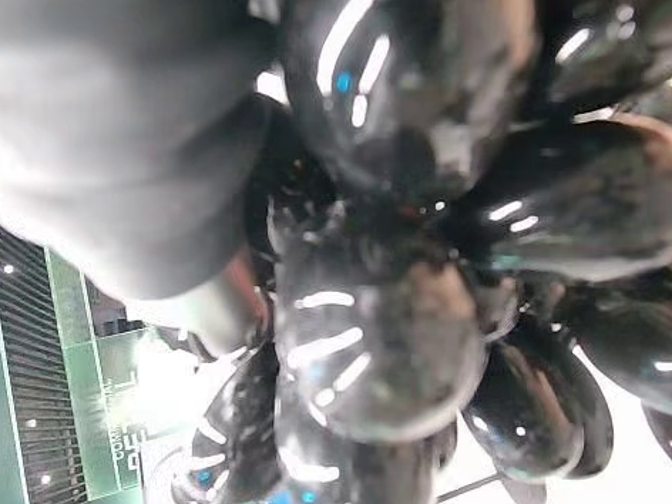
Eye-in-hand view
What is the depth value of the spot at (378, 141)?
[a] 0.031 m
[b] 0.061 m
b
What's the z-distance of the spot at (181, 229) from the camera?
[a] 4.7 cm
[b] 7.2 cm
b
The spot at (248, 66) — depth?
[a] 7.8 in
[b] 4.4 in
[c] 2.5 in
c
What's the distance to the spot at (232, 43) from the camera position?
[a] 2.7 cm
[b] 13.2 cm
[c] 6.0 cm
c
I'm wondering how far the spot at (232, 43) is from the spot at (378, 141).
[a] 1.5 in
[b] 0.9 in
b
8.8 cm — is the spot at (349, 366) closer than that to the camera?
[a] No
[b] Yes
b
